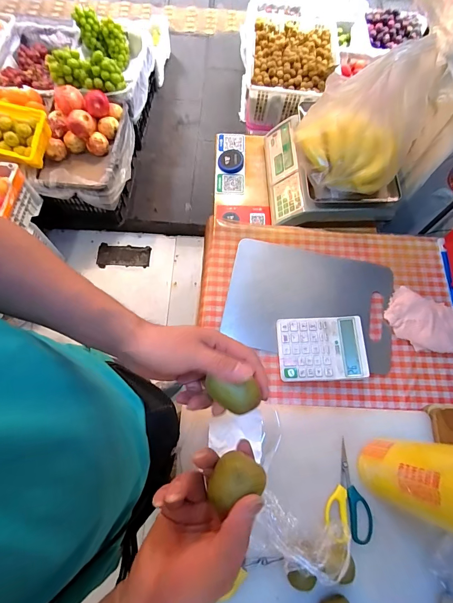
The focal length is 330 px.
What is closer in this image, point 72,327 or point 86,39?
point 72,327

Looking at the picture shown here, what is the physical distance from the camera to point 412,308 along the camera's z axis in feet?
2.232

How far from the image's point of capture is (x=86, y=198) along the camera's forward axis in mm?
1396

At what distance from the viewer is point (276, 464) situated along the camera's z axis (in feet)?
1.830

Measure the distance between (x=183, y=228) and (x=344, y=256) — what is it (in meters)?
1.067

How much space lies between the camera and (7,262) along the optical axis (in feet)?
1.059

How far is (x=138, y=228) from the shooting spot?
1.651 m

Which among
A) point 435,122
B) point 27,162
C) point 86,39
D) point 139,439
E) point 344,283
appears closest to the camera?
point 139,439

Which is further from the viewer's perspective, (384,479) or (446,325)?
(446,325)

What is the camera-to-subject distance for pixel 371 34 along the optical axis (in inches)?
68.15

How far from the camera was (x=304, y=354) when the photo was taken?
0.631 m

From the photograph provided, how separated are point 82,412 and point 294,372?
410 millimetres

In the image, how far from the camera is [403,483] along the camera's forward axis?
433 millimetres

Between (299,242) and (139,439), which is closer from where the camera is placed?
(139,439)

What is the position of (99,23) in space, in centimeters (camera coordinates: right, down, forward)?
(-61.7, -135.3, 159.4)

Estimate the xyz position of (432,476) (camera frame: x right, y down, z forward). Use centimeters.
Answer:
(23.7, 20.1, 37.7)

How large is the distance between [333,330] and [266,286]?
0.531ft

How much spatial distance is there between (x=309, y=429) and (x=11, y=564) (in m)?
0.466

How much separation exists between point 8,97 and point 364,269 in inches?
67.49

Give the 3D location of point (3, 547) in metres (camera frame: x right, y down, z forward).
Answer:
(-0.148, 0.163, 0.217)

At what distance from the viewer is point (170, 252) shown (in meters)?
1.658

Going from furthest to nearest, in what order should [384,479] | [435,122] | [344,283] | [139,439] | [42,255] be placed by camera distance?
[435,122]
[344,283]
[384,479]
[139,439]
[42,255]

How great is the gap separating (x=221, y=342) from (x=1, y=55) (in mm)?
2182
